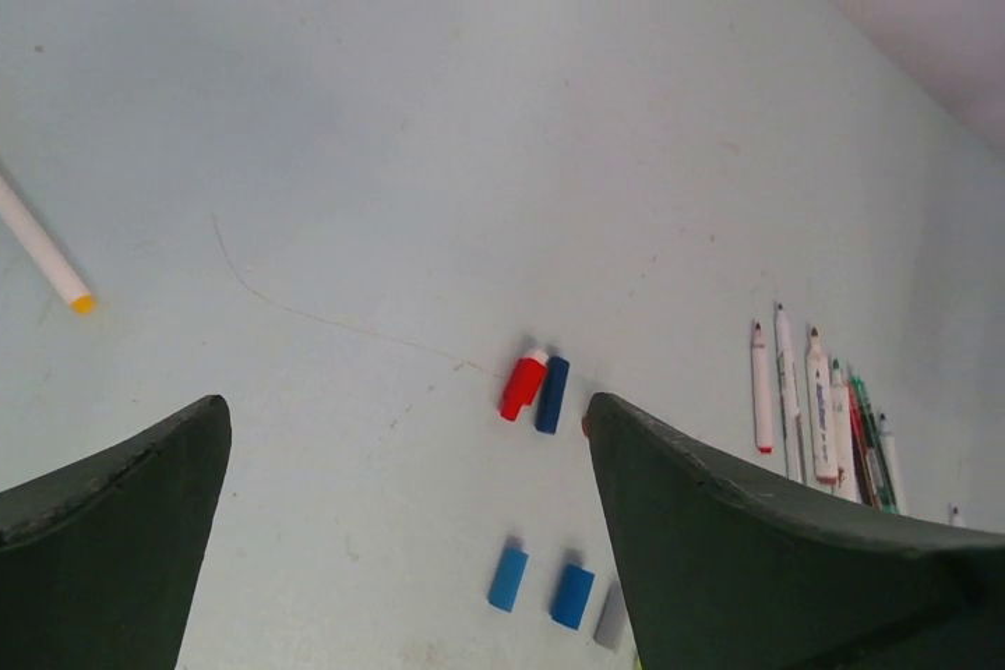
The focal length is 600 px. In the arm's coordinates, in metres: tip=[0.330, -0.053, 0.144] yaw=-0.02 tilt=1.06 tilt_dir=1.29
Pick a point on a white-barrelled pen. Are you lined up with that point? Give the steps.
White-barrelled pen: at (761, 390)
Spot straight below the gripper: (284, 407)
Gap right in the image ~ 0.318 m
Gap up in the image ~ 0.011 m
Image right, in the arm's axes = (cos(yaw), sin(yaw)) = (cos(-0.02), sin(-0.02)) = (1.000, -0.020)
Image up, in the arm's axes = (-sin(yaw), cos(yaw)) = (0.020, 1.000)
Move = gap right * image right + gap up * image up = 0.318 * (1.000, -0.020) + 0.011 * (0.020, 1.000) = (0.318, 0.005) m
Goal = tip + move = (0.330, -0.053) + (0.318, 0.005) = (0.648, -0.048) m
Length of the move = sqrt(0.318**2 + 0.005**2) = 0.318 m
Lined up (within 0.02 m)? 0.318 >= 0.02, so no
